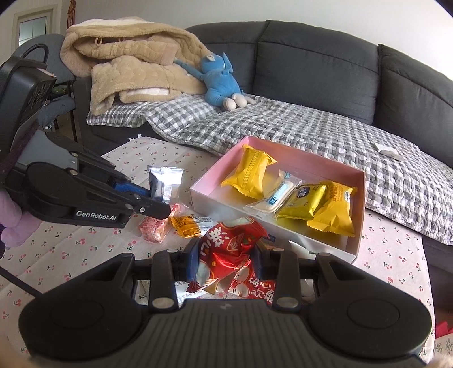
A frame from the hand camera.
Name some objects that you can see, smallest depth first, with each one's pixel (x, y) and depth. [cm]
- clear plastic snack packet: [165, 182], 19.6 cm
- yellow snack packet: [333, 216], 26.9 cm
- yellow snack packet: [188, 226], 27.9 cm
- yellow snack packet: [302, 204], 28.9 cm
- pink cardboard box: [213, 201], 29.3 cm
- clear plastic snack packet: [266, 208], 30.3 cm
- yellow snack packet: [247, 178], 34.2 cm
- black leather sofa: [380, 86], 63.1 cm
- beige fleece blanket: [133, 58], 72.2 cm
- blue plush toy: [223, 90], 73.7 cm

